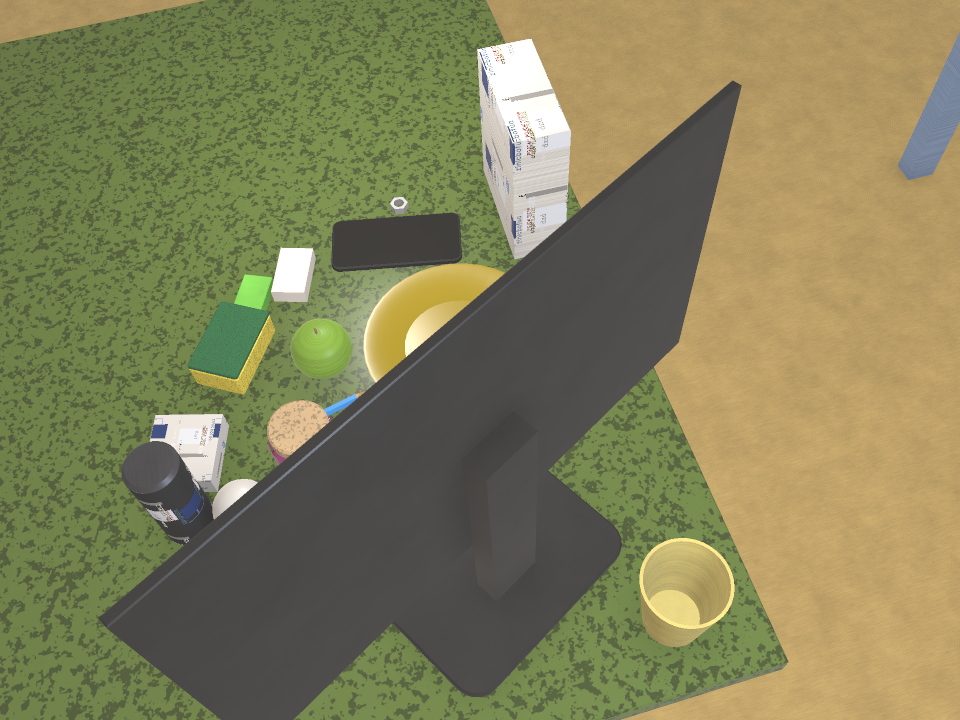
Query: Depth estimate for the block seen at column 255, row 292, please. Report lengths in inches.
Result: The block seen at column 255, row 292 sits about 43.6in away.
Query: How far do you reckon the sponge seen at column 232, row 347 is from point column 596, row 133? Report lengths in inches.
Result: Around 59.2in, point to point.
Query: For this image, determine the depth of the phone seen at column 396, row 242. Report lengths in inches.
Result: 45.4in or so.
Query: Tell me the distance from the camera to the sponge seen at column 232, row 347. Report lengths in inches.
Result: It's about 41.1in away.
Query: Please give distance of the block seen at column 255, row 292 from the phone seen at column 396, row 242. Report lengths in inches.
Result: Around 7.1in, point to point.
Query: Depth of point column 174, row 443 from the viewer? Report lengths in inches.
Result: Depth: 39.1in.
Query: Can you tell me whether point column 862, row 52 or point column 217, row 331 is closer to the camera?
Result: That would be point column 217, row 331.
